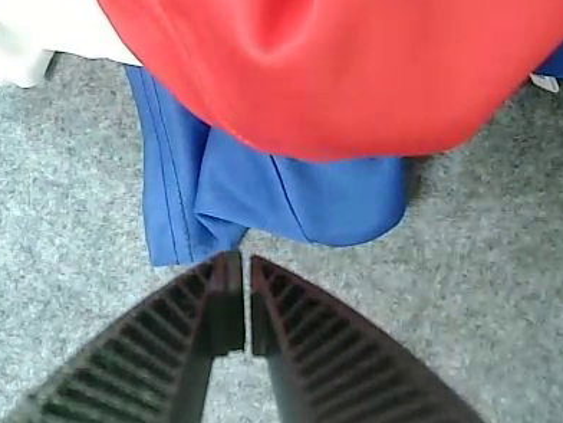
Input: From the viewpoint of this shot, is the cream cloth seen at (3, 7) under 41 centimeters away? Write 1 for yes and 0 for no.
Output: 1
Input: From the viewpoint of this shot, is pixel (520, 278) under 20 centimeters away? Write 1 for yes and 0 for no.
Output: 0
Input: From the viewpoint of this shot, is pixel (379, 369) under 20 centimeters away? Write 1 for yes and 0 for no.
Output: 1
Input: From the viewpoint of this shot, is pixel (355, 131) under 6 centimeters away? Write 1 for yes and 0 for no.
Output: 0
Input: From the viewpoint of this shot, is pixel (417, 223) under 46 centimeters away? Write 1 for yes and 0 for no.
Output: 1
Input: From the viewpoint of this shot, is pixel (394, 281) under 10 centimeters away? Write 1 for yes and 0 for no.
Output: 0
